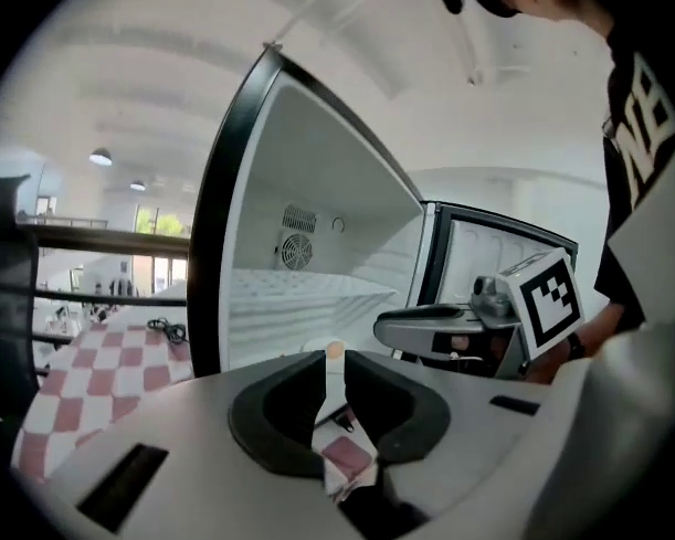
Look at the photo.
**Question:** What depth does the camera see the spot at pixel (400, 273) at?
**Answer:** approx. 0.386 m

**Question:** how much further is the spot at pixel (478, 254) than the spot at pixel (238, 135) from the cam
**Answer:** approx. 0.214 m

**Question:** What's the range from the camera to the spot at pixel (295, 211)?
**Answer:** approx. 0.354 m

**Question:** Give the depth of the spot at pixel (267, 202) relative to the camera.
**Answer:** approx. 0.304 m

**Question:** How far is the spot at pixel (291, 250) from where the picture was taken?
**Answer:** approx. 0.361 m

